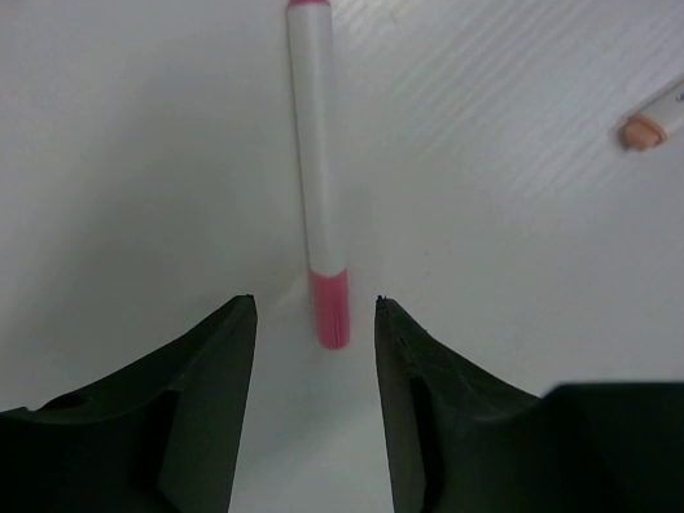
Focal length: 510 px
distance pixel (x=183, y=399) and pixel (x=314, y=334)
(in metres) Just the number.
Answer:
0.113
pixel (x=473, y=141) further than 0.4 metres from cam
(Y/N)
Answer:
N.
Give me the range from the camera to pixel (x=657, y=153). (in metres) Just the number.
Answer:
0.181
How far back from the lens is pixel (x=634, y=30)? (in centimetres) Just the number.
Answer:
16.5
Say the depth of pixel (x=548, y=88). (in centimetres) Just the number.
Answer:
16.9
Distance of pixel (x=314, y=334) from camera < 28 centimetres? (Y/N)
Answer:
Y.
